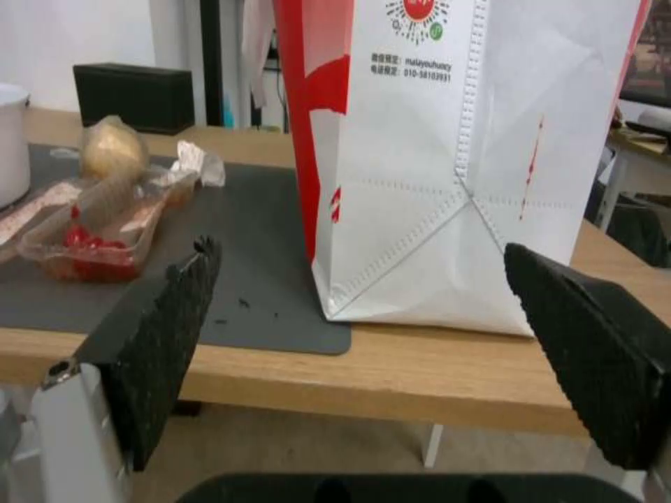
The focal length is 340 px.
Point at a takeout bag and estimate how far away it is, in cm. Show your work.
Position in the image: (447, 161)
Edges: (296, 168), (596, 168)
Apparent size = 596 − 296 = 300 px
Actual size ≈ 24.4 cm
Depth = focal length × actual size ÷ apparent size = 340 × 24.4 ÷ 300 = 27.7 cm
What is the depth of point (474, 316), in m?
0.289
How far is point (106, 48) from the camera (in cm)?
81.8
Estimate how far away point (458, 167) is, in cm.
25.9
